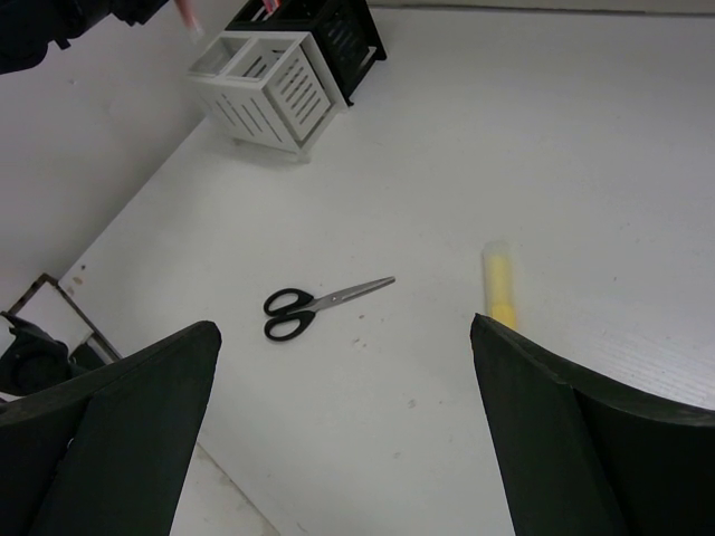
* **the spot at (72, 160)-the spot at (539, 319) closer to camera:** spot at (539, 319)
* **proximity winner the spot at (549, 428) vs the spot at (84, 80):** spot at (549, 428)
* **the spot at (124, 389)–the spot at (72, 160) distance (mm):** 779
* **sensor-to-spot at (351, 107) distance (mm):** 652
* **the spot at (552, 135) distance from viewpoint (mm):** 487
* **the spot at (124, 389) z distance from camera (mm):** 90
